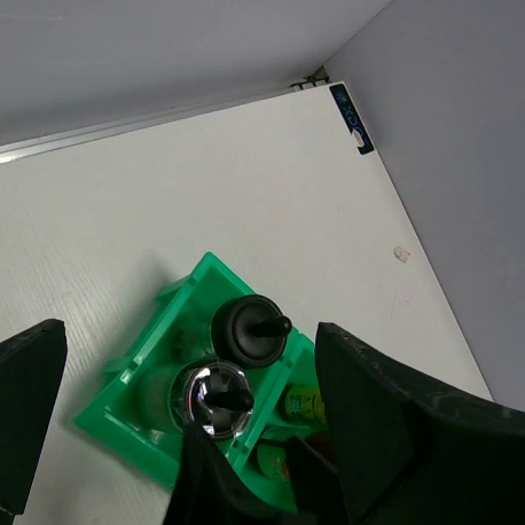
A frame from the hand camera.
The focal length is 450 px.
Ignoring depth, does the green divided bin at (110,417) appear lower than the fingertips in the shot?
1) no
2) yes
2)

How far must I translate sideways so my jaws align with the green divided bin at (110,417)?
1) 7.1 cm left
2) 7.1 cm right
1)

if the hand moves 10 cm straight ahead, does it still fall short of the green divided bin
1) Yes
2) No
2)

